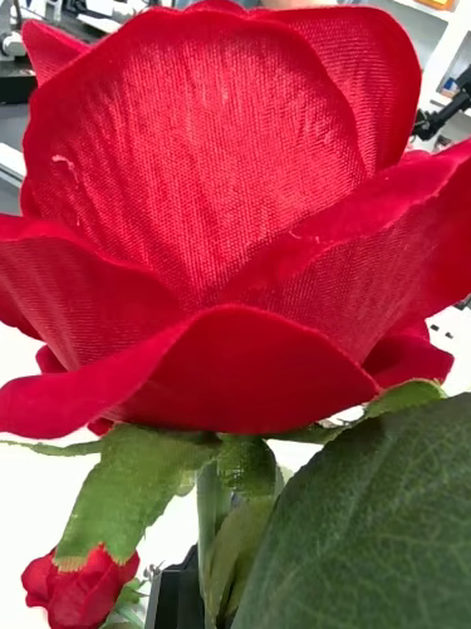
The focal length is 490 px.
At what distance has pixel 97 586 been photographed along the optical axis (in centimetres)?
31.4

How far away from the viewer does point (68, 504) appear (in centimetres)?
41.6

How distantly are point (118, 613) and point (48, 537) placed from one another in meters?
0.083

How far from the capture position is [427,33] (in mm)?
4637

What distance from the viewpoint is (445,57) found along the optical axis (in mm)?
4645

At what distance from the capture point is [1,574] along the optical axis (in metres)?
0.352

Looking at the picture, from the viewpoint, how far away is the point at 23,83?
11.148 ft

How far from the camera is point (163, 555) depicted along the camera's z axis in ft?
1.340

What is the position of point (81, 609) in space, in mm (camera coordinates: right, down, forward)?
(-102, 196, 311)

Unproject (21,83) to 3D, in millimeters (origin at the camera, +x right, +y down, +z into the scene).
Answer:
(-1467, -1589, 3387)

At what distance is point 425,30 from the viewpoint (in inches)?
182.57

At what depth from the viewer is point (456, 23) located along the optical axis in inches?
177.62

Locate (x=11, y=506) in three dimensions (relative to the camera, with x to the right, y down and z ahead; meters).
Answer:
(-0.188, 0.162, 0.397)
